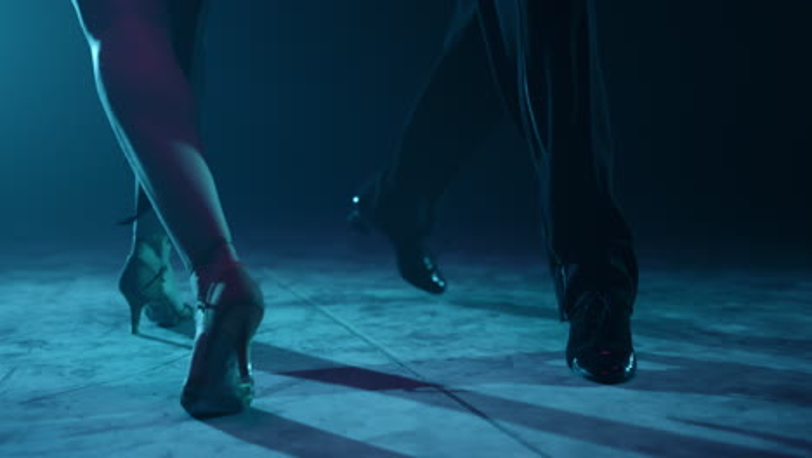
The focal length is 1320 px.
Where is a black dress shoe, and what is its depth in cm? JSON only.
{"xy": [401, 245], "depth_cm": 242.1}
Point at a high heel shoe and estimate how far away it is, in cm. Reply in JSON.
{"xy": [224, 346], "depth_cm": 165.0}
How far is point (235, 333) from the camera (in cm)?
165.1
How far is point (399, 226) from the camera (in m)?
2.43
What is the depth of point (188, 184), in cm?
171.1
